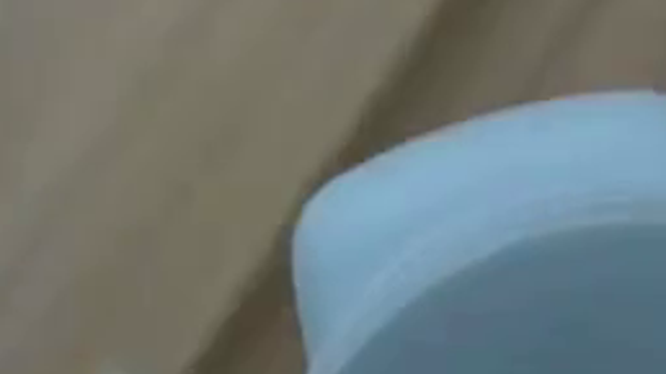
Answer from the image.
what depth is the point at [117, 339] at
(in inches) 7.0 inches
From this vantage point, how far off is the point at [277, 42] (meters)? 0.183 meters
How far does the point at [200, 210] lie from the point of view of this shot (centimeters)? 17.9 centimeters
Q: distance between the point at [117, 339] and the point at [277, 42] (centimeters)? 6.9 centimeters
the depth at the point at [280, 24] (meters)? 0.184 meters
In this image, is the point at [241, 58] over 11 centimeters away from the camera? yes
